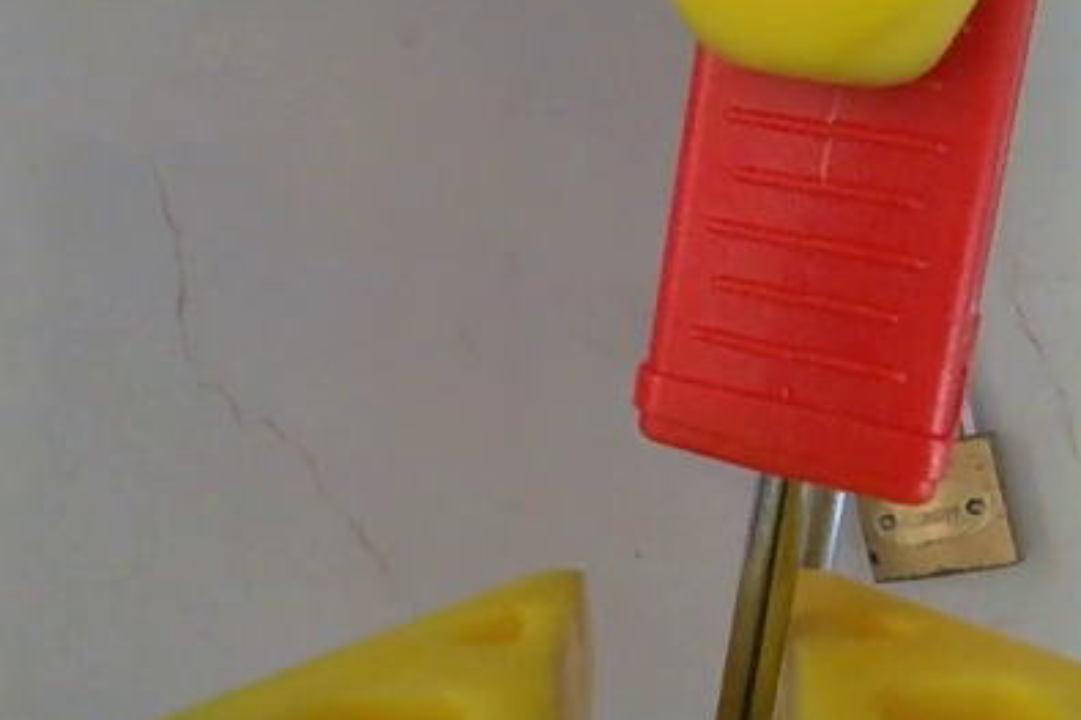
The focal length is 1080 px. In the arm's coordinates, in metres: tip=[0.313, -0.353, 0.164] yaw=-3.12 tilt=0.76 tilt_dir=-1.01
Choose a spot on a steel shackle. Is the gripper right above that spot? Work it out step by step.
Steel shackle: pixel (745, 669)
Going straight down, the gripper lands at: (976, 517)
Gap right in the picture ≈ 0.011 m, after correcting for the viewing angle (in raw pixels, the point is left of the landing spot)
Gap up in the picture ≈ 0.000 m
Picture right, in the arm's axes = (cos(yaw), sin(yaw)) = (cos(-3.12), sin(-3.12)) = (-1.000, -0.022)
Picture up, in the arm's axes = (-sin(yaw), cos(yaw)) = (0.022, -1.000)
Move = gap right · picture right + gap up · picture up = 0.011 · (-1.000, -0.022) + 0.000 · (0.022, -1.000) = (-0.011, 0.000) m
Target = tip + move = (0.313, -0.353) + (-0.011, 0.000) = (0.302, -0.353) m
Distance to move = √((-0.011)² + 0.000²) = 0.011 m
Lined up (within 0.02 m)? 0.011 < 0.02, so yes
